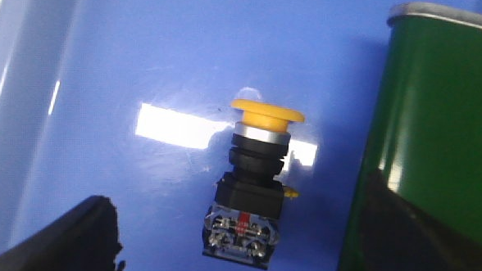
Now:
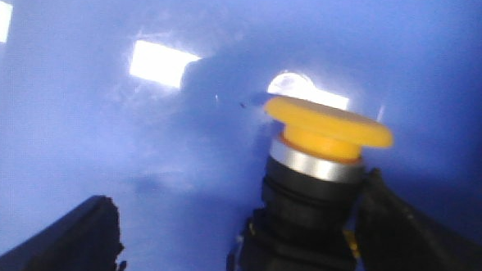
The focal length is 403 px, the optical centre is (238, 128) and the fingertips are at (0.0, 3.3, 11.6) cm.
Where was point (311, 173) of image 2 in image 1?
[258, 138]
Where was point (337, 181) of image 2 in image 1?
[273, 142]
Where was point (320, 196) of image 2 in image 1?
[262, 151]
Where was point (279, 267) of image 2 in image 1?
[237, 195]
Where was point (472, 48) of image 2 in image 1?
[358, 69]
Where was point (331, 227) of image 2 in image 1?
[270, 173]
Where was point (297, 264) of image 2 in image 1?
[248, 194]
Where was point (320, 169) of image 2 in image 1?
[263, 136]
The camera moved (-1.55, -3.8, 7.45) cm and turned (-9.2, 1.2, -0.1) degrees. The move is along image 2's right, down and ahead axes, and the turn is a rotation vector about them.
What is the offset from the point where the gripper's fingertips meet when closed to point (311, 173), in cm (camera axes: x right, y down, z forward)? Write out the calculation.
Same point in image 1: (258, 138)
Lens distortion: small
With the camera's turn undone = (258, 138) rotated by (9.2, -1.2, 0.1) degrees = (250, 73)
Shift in y = 73 - 173 = -100 px
Pixels from centre = 73 - 128 = -55 px
Depth = (focal length * move down - pixels from centre * move ahead) / shift = (403 * (-3.8) - (-55) * 7.45) / (-100) = (-1531.4 - (-409.75)) / (-100) = -1121.65 / (-100) = 11.2 cm
Right of the camera = (x - centre x) * depth / focal length = (311 - 238) * 11.2 / 403 = 2.0 cm
Down from the camera = (y - centre y) * depth / focal length = (173 - 128) * 11.2 / 403 = 1.3 cm
Offset = (right, down, depth) - fingertips = (2.0, 1.3, 11.2) - (0.0, 3.3, 11.6) = (2.0, -2.0, -0.4) cm
Between the fingers? no
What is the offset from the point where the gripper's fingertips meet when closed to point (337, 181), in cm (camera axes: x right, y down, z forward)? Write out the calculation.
Same point in image 1: (273, 142)
Lens distortion: small
With the camera's turn undone = (273, 142) rotated by (9.2, -1.2, 0.1) degrees = (265, 77)
Shift in y = 77 - 181 = -104 px
Pixels from centre = 77 - 128 = -51 px
Depth = (focal length * move down - pixels from centre * move ahead) / shift = (403 * (-3.8) - (-51) * 7.45) / (-104) = (-1531.4 - (-379.95)) / (-104) = -1151.45 / (-104) = 11.1 cm
Right of the camera = (x - centre x) * depth / focal length = (337 - 238) * 11.1 / 403 = 2.7 cm
Down from the camera = (y - centre y) * depth / focal length = (181 - 128) * 11.1 / 403 = 1.5 cm
Offset = (right, down, depth) - fingertips = (2.7, 1.5, 11.1) - (0.0, 3.3, 11.6) = (2.7, -1.8, -0.5) cm
Between the fingers? no
